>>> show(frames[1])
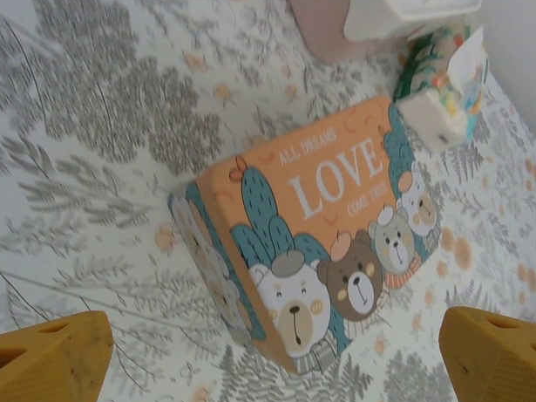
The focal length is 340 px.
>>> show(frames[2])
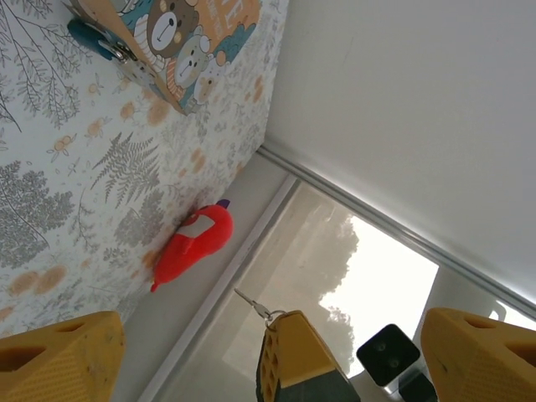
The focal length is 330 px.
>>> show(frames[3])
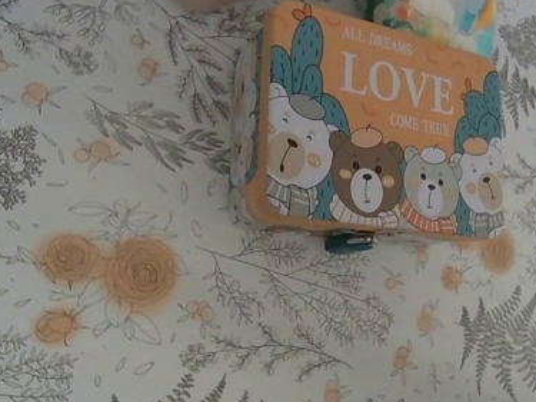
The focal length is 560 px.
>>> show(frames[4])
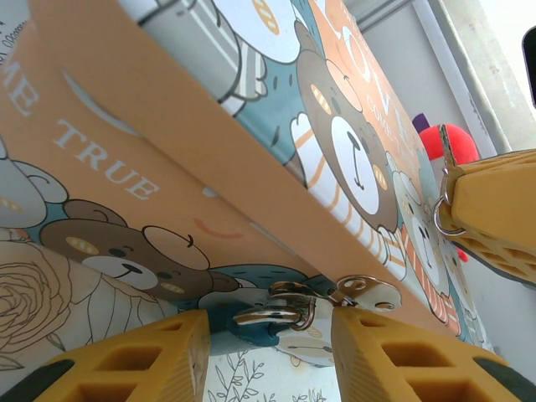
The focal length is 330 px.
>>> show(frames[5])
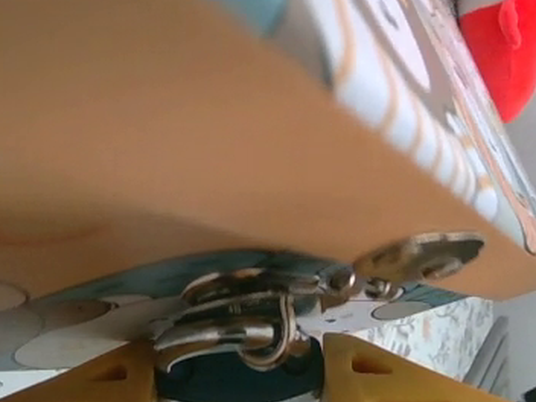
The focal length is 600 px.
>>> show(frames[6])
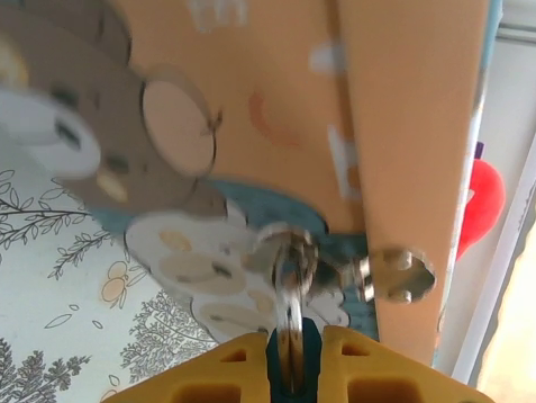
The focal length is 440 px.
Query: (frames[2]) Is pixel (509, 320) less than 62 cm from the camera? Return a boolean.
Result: False
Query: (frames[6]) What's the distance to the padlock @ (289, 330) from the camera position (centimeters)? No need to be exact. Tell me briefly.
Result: Depth: 8 cm.
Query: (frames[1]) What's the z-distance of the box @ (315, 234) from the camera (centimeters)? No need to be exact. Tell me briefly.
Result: Close to 20 cm.
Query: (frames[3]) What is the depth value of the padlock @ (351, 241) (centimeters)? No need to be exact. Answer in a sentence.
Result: The camera is 37 cm from the padlock @ (351, 241).
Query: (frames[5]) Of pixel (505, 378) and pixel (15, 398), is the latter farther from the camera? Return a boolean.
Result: False
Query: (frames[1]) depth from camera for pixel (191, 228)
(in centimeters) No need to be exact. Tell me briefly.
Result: Depth: 21 cm.
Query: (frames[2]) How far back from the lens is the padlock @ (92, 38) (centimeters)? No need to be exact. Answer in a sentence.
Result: The depth is 23 cm.
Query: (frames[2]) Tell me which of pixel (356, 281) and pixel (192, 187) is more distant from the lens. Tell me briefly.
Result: Pixel (356, 281), I'd say.
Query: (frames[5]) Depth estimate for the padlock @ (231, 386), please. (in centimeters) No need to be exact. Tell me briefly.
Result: Roughly 9 cm from the viewpoint.
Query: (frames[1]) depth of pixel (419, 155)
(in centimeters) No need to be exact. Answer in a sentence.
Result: Pixel (419, 155) sits about 41 cm away.
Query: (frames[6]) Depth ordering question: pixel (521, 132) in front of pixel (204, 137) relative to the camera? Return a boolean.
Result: False
